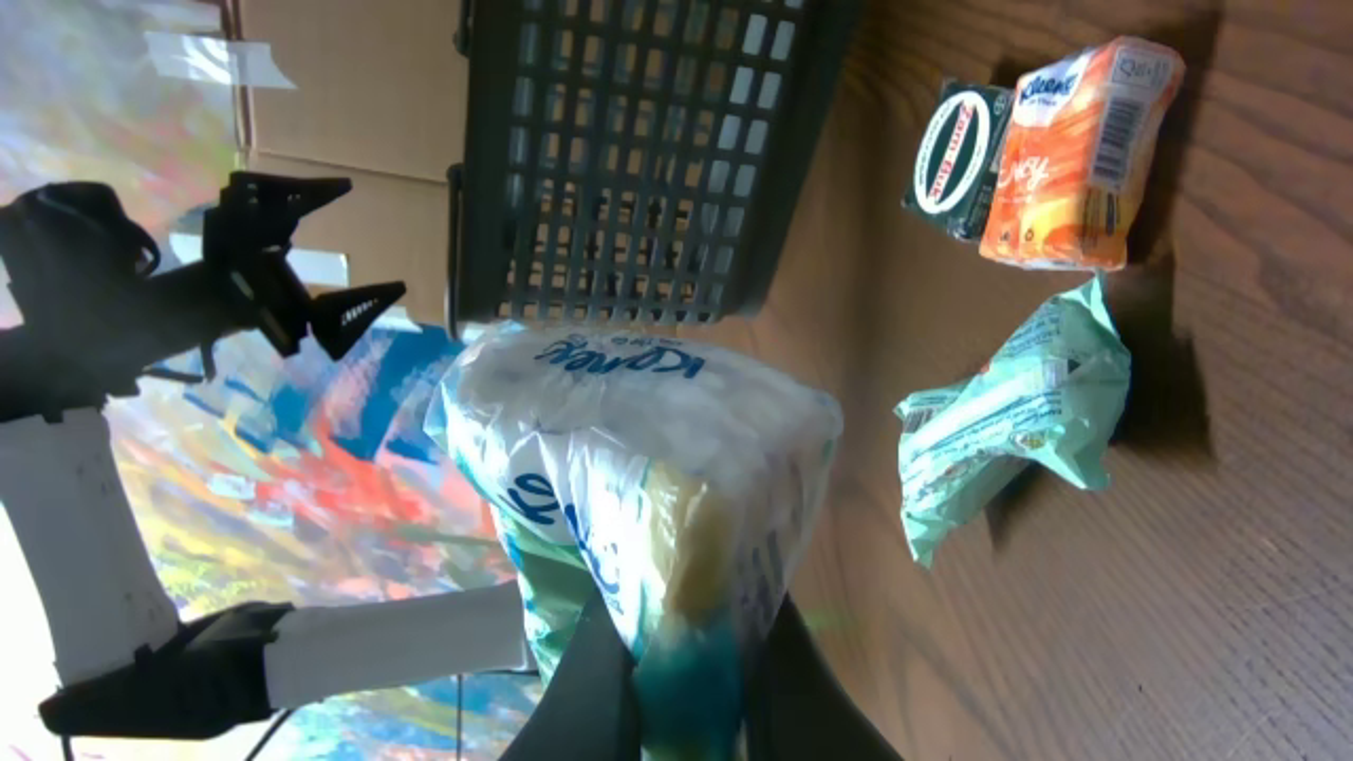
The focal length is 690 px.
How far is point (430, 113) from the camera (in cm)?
86.0
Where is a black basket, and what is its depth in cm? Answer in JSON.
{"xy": [650, 102], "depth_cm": 50.7}
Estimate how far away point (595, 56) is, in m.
0.48
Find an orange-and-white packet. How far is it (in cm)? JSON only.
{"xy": [1091, 102], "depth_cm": 22.5}
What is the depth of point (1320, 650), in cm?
16.8
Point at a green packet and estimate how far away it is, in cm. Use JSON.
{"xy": [1030, 413], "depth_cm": 22.4}
